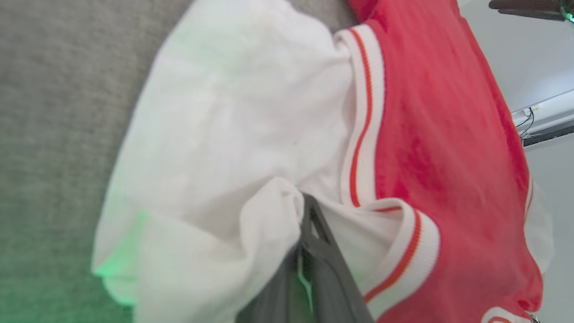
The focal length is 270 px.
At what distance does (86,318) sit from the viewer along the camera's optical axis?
58 millimetres

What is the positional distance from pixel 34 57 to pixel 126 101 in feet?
0.060

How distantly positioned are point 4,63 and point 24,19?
0.035ft

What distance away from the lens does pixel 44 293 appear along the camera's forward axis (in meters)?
0.054

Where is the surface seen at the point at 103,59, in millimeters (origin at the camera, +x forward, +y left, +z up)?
(62, 42, 23)

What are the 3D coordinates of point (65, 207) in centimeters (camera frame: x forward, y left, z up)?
(5.6, 4.5, -0.9)

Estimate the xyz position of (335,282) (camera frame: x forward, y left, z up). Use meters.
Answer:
(0.065, -0.012, -0.029)

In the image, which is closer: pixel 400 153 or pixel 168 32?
pixel 168 32

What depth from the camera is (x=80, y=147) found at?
59 millimetres

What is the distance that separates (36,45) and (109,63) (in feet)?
0.044

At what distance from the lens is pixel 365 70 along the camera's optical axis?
120 millimetres

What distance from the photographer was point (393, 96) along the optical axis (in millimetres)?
130

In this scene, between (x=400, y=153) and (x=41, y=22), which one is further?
(x=400, y=153)

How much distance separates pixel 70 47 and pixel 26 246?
0.042m

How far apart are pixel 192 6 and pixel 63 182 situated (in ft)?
0.180

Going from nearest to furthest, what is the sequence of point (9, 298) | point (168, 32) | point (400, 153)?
point (9, 298) → point (168, 32) → point (400, 153)

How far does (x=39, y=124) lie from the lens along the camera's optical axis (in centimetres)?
5.5

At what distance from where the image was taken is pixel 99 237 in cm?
5.9

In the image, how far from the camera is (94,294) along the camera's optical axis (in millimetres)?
59

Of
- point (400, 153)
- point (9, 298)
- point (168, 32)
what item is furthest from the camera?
point (400, 153)

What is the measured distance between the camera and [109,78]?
6.3 centimetres
